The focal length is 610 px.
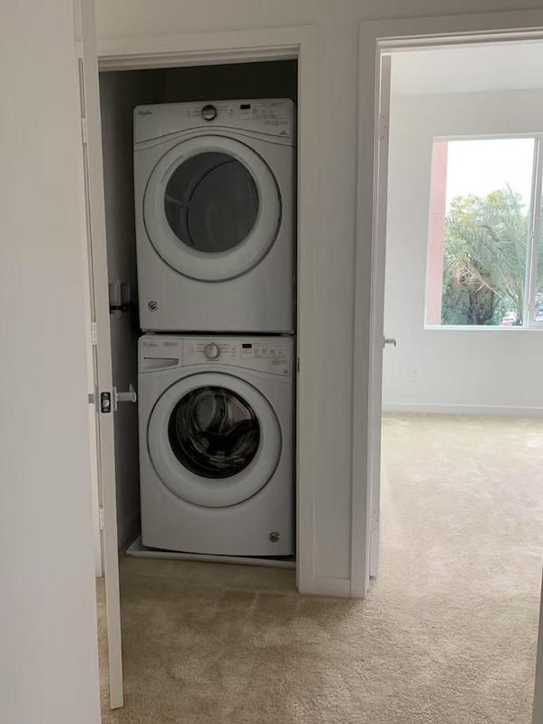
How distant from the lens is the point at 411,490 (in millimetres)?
3557

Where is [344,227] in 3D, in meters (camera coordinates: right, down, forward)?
(0.26, -0.48, 2.16)

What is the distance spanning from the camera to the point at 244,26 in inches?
82.9

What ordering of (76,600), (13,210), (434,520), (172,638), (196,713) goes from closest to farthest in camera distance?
(13,210)
(76,600)
(196,713)
(172,638)
(434,520)

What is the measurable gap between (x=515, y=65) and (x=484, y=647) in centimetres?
372

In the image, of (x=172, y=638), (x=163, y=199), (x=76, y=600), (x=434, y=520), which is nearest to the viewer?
(x=76, y=600)

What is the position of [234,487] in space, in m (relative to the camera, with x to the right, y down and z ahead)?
(-0.16, 0.54, 2.61)

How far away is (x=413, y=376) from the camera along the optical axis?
5.29 metres

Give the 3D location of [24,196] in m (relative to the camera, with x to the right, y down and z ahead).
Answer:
(-0.38, -0.26, 0.95)

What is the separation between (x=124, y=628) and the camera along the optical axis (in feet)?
7.17

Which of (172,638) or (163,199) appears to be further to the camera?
(163,199)

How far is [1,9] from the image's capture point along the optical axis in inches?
33.7

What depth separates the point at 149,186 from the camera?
2515 mm

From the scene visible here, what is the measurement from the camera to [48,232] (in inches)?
41.4

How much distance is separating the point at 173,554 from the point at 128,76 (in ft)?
7.17

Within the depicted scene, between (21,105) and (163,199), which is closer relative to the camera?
(21,105)

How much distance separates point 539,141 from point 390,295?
67.0 inches

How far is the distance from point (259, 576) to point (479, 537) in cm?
112

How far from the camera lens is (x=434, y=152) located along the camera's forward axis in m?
5.11

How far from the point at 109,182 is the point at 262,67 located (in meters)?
1.15

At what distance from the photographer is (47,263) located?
105 centimetres

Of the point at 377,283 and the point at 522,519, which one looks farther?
the point at 522,519

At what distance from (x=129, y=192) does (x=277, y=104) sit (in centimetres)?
85
